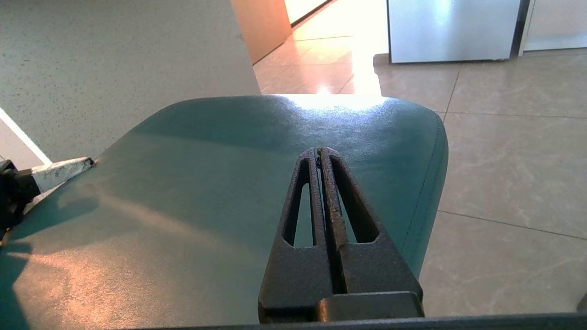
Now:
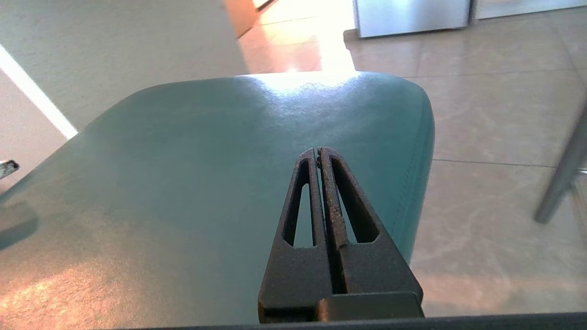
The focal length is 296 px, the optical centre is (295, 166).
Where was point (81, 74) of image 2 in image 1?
[72, 112]
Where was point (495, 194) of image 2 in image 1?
[528, 268]
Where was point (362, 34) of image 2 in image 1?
[393, 59]
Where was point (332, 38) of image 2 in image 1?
[366, 62]
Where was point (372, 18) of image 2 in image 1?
[405, 43]
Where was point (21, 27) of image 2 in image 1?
[8, 66]
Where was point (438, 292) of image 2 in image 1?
out of view
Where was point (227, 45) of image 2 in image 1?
[240, 75]
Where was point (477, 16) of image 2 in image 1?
[522, 48]
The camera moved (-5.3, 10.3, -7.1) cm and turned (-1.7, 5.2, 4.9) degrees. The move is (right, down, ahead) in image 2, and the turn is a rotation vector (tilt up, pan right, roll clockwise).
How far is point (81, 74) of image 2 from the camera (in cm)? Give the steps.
In image 1: (72, 112)
Lens distortion: small
With the camera's turn undone = (72, 112) rotated by (1.7, -5.2, -4.9) degrees = (21, 120)
Shift in x = 21 − 81 = -60 px
Pixels from centre = 21 − 295 = -274 px
Depth = (focal length × move right − pixels from centre × move ahead) ÷ shift = (296 × (-5.3) − (-274) × (-7.1)) ÷ (-60) = (-1568.8 − 1945.4) ÷ (-60) = -3514.2 ÷ (-60) = 58.6 cm
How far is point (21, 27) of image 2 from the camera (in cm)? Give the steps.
In image 1: (8, 66)
Lens distortion: small
With the camera's turn undone = (8, 66) rotated by (1.7, -5.2, -4.9) degrees = (-62, 74)
Shift in x = -62 − 21 = -83 px
Pixels from centre = -62 − 295 = -357 px
Depth = (focal length × move right − pixels from centre × move ahead) ÷ shift = (296 × (-5.3) − (-357) × (-7.1)) ÷ (-83) = (-1568.8 − 2534.7) ÷ (-83) = -4103.5 ÷ (-83) = 49.4 cm
